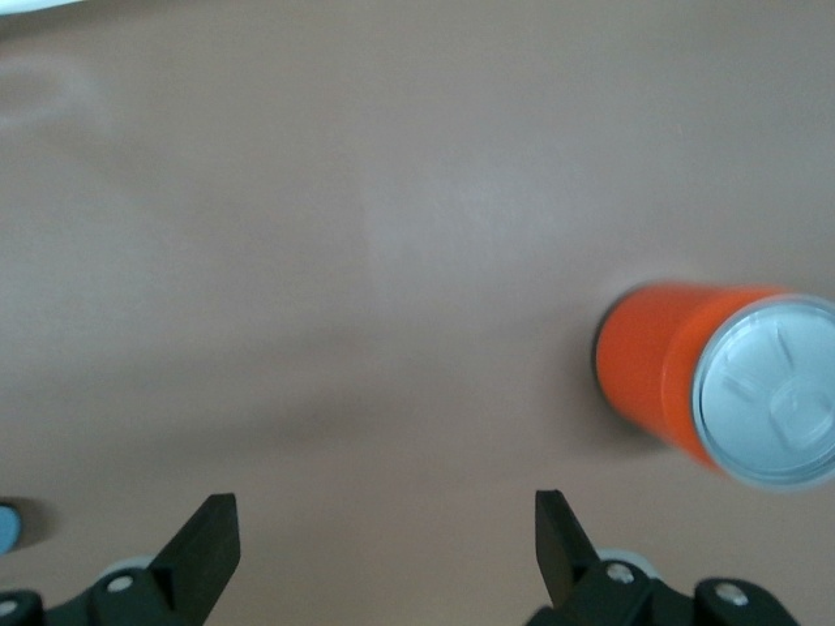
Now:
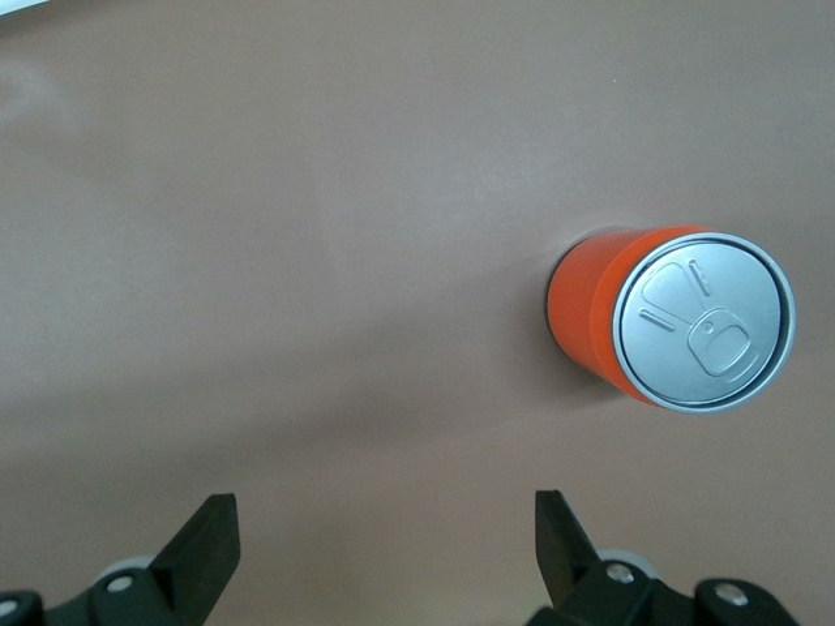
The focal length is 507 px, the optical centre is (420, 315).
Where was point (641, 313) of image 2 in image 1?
[723, 374]
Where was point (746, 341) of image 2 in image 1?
[828, 416]
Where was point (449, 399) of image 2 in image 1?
[486, 443]
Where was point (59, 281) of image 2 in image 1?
[79, 289]
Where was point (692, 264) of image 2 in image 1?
[780, 329]
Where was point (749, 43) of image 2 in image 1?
[816, 103]
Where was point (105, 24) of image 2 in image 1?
[158, 24]
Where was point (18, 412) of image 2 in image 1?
[19, 428]
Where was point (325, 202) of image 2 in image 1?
[374, 228]
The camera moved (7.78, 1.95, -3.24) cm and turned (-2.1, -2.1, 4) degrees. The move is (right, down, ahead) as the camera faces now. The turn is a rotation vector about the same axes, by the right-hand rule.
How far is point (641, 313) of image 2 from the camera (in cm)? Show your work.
In image 1: (723, 374)
Lens distortion: small
Without the rotation = (723, 374) rotated by (2.1, 2.1, -4) degrees = (751, 334)
Shift in x = 751 - 641 = 110 px
Pixels from centre = 751 - 420 = 331 px
Depth = (focal length × move right - pixels from centre × move ahead) / shift = (507 × 7.78 - 331 × (-3.24)) / 110 = (3944.46 - (-1072.44)) / 110 = 5016.9 / 110 = 45.6 cm
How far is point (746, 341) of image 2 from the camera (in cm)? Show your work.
In image 1: (828, 416)
Lens distortion: small
Without the rotation = (828, 416) rotated by (2.1, 2.1, -4) degrees = (863, 370)
Shift in x = 863 - 746 = 117 px
Pixels from centre = 863 - 420 = 443 px
Depth = (focal length × move right - pixels from centre × move ahead) / shift = (507 × 7.78 - 443 × (-3.24)) / 117 = (3944.46 - (-1435.32)) / 117 = 5379.78 / 117 = 46.0 cm
